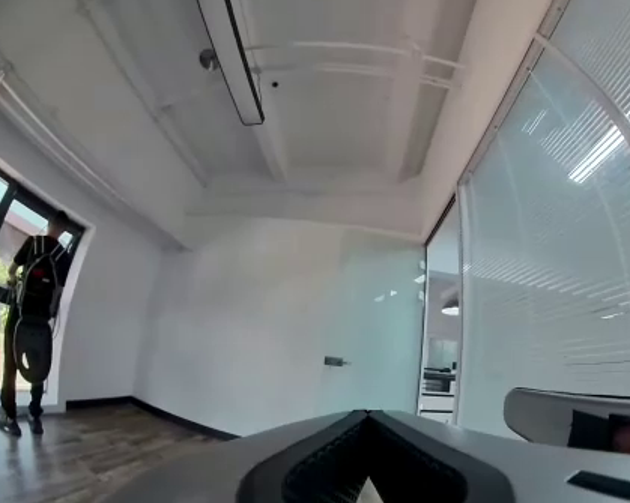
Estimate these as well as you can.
When you look at this photo, can you tell me which of the two, the spot at (163, 277) or the spot at (415, 391), is positioned farther away from the camera that took it? Answer in a sentence.
The spot at (163, 277) sits farther back.
What's the range from the camera to the spot at (560, 385)? Tell me briefly.
About 0.34 m.
Could you tell me how far apart the spot at (271, 389) and the spot at (178, 212) really are? Tell me briefly.
2.51 m
whether the spot at (271, 389) is farther from the viewer than the spot at (178, 212)
Reply YES or NO.
NO.
For the spot at (301, 120) and the spot at (283, 419), whose distance to the camera is larger? Answer in a sentence.
It would be the spot at (301, 120).
